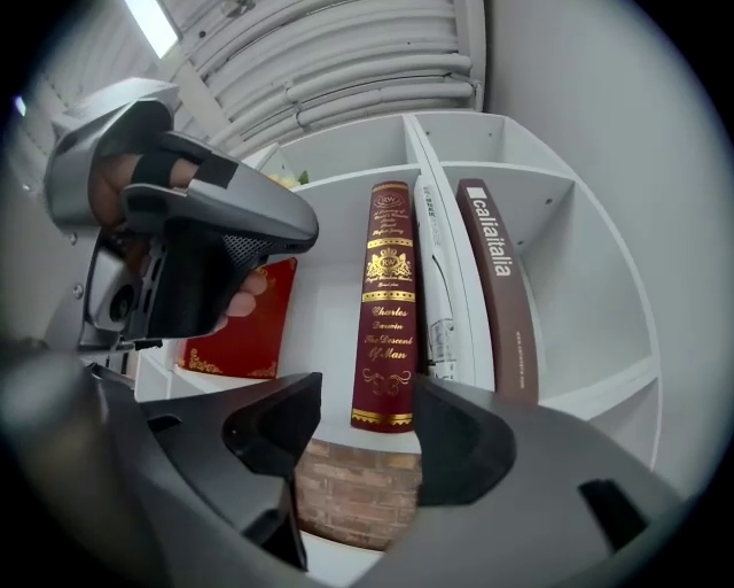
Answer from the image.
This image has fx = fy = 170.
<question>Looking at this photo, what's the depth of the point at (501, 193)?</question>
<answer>225 millimetres</answer>
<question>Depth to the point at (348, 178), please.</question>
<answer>240 millimetres</answer>
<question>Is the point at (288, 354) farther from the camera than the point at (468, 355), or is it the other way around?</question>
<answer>the point at (288, 354)</answer>
